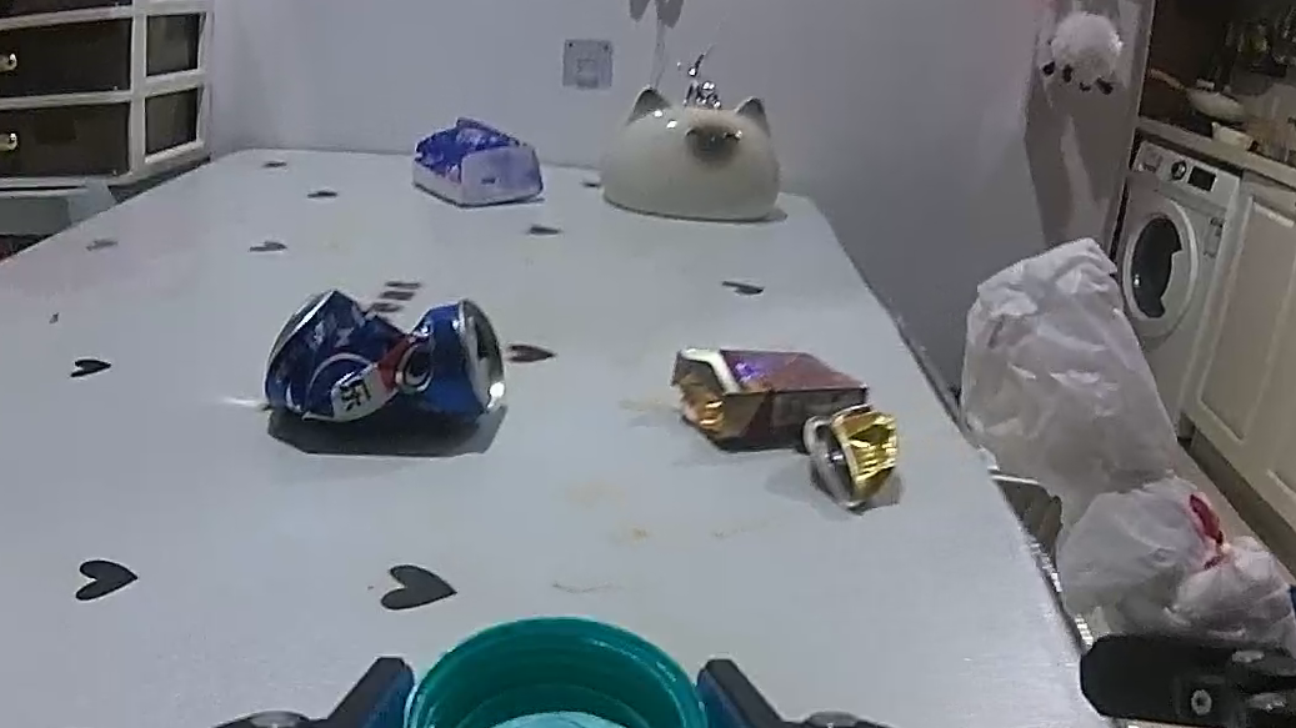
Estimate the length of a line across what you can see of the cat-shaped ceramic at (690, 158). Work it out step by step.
Real span ≈ 17.1 cm
Opposite edges: (606, 152), (781, 165)
Span in pixels = √((781 − 606)² + (165 − 152)²) = 175 px
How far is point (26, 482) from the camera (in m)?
0.365
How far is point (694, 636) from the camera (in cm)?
31.4
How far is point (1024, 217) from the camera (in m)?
1.003
